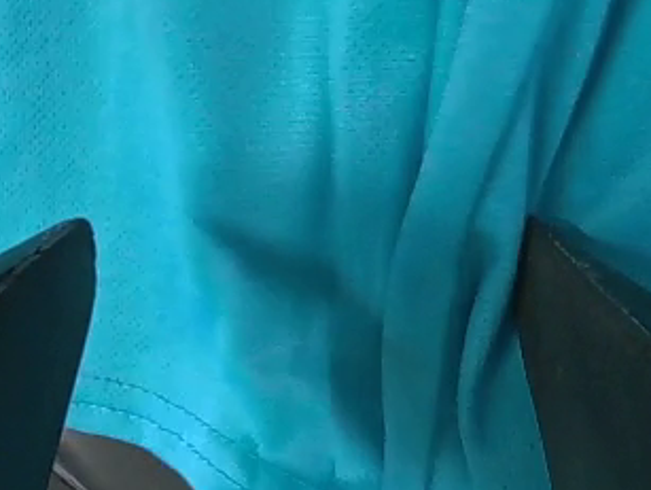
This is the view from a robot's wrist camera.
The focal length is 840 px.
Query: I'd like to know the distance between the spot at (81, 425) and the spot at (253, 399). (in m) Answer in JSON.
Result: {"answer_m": 0.050}
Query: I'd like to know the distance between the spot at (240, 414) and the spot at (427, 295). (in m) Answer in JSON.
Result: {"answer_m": 0.054}
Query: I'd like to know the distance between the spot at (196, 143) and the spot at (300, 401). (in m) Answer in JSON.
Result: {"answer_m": 0.054}
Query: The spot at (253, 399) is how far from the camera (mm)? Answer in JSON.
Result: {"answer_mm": 171}
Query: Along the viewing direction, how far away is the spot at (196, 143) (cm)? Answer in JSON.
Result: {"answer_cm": 15.6}
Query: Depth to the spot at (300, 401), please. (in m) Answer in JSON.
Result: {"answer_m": 0.168}
